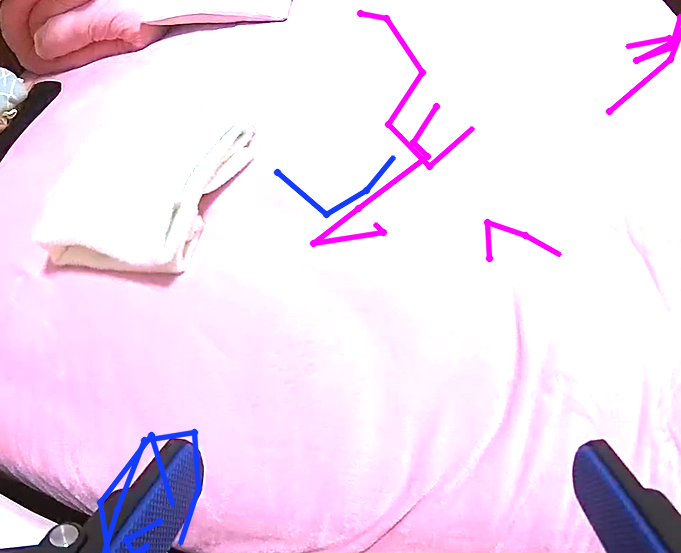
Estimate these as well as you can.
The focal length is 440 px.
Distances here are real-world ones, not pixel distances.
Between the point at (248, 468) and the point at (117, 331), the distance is 30.7 centimetres.
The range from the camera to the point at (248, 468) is 49.5 centimetres.
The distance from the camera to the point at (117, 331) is 62.7 centimetres.
